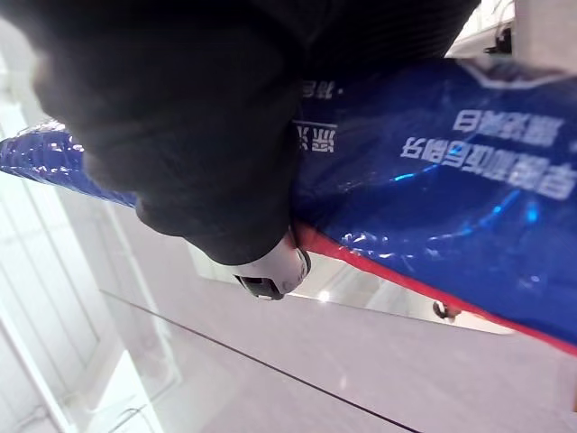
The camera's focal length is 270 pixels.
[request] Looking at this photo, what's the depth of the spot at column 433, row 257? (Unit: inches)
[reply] 2.8 in
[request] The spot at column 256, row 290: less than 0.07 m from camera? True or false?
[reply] False
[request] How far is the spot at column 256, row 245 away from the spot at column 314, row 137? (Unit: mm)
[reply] 38 mm
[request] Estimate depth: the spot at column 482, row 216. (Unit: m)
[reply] 0.062 m
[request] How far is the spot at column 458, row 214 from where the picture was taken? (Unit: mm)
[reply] 65 mm
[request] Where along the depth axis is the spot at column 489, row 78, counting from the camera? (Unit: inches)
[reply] 2.4 in
